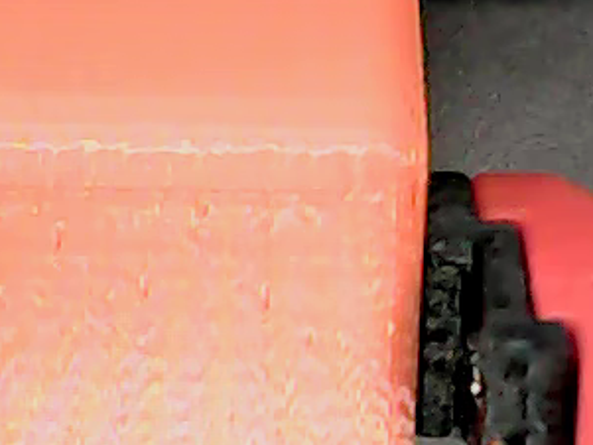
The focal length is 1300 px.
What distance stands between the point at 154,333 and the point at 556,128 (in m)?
0.042

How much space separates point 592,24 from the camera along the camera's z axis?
101 millimetres

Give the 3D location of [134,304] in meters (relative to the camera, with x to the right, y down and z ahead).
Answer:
(-0.010, 0.005, 0.080)

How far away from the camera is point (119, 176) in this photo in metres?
0.076

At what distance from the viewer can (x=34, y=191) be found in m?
0.076

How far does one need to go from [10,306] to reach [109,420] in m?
0.010

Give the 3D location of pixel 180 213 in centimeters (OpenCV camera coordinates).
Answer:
(-0.7, -0.1, 7.7)

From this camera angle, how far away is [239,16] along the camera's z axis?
83mm

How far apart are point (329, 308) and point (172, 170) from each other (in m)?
0.013

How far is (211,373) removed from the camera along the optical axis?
0.082 metres

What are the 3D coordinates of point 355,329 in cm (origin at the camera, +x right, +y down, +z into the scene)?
(0.4, 0.7, 8.0)

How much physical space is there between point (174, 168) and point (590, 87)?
0.139 ft

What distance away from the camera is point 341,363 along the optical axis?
82mm

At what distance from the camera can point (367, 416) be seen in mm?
83

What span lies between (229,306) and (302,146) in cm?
1.2

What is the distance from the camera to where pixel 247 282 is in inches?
3.11

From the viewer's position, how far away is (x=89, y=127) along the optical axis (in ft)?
0.246
